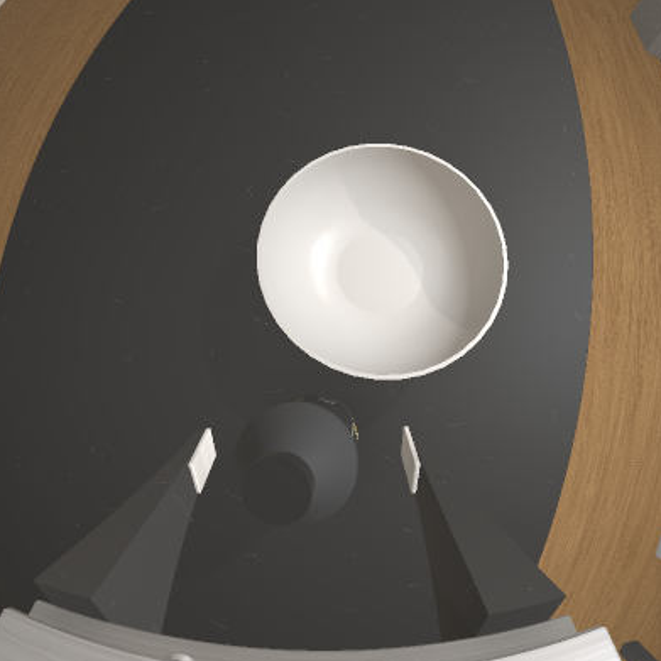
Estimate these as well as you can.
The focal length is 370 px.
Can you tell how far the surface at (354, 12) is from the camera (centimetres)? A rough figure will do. Approximately 35 centimetres.
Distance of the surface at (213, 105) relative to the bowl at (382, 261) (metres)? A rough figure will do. Approximately 0.25 metres.
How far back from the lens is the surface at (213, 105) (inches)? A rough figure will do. Approximately 13 inches.
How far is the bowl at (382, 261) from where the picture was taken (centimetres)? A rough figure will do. Approximately 30 centimetres.
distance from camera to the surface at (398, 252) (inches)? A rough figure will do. Approximately 12 inches.
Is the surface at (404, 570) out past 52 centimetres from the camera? No.
